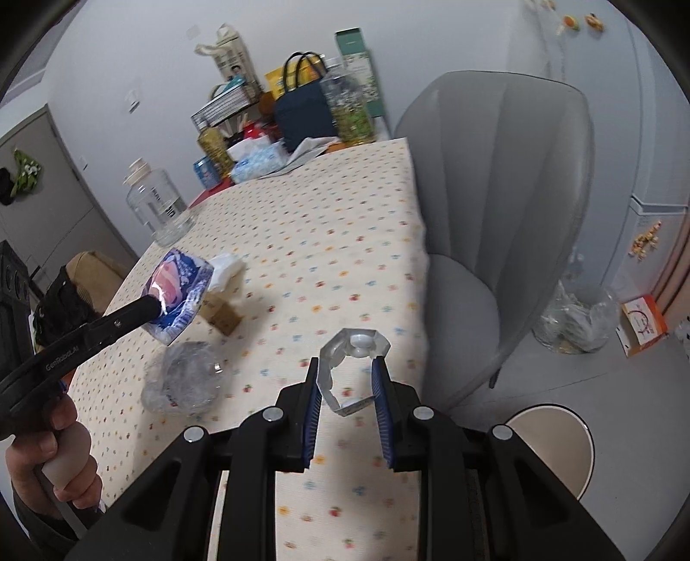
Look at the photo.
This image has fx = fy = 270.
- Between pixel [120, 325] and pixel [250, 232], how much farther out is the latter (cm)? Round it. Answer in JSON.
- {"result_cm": 27}
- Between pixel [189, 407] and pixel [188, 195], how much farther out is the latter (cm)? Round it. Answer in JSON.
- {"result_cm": 95}
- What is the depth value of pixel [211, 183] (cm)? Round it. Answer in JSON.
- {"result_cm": 72}
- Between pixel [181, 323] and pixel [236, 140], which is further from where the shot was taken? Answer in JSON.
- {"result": "pixel [236, 140]"}
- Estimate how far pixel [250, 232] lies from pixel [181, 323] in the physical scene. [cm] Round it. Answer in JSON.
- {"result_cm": 26}
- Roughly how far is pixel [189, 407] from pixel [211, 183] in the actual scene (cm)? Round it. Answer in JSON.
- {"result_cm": 76}
